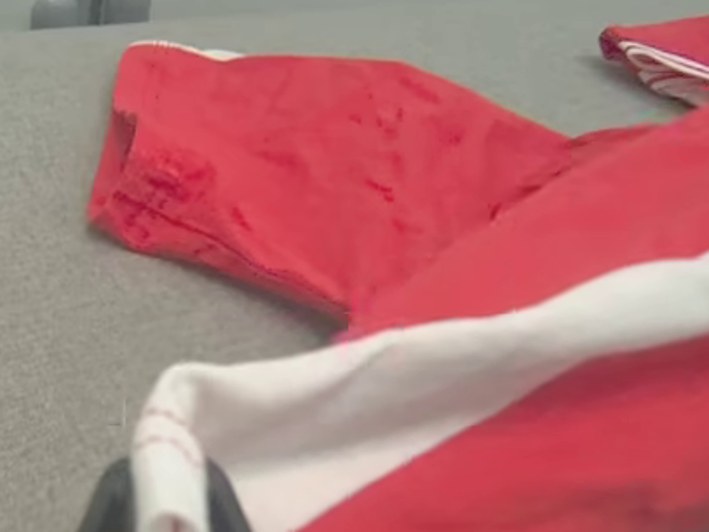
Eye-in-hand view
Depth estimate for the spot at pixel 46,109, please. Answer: around 32.1cm
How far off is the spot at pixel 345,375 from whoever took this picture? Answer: around 11.3cm
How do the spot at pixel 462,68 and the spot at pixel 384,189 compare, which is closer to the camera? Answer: the spot at pixel 384,189
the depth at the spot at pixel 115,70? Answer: around 35.8cm
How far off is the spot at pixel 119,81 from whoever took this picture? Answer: around 32.1cm
